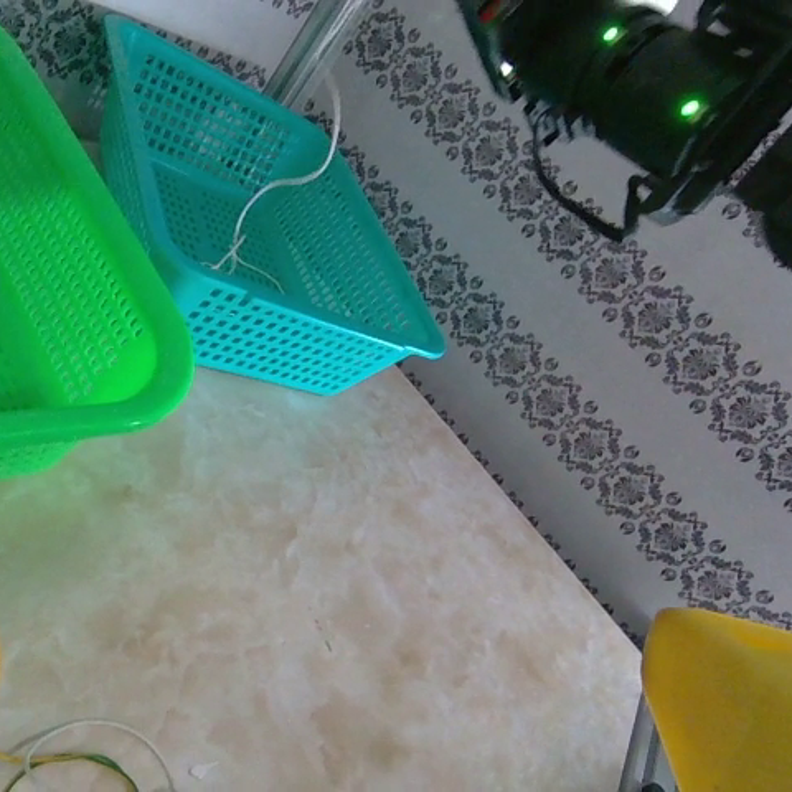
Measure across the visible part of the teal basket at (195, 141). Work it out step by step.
Physical size: about 36.4 cm
Edge pixels: (157, 36), (341, 389)
Size in the image = sqrt((341 - 157)^2 + (389 - 36)^2) = 398 px
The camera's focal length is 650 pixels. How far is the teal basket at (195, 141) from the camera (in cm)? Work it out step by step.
Distance = focal length * physical size / size in the image = 650 * 36.4 / 398 = 59.4 cm
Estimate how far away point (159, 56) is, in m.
0.592
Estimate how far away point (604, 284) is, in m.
0.637
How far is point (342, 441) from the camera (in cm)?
54.3
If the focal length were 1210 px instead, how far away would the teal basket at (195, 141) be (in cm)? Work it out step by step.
Distance = focal length * physical size / size in the image = 1210 * 36.4 / 398 = 110.7 cm
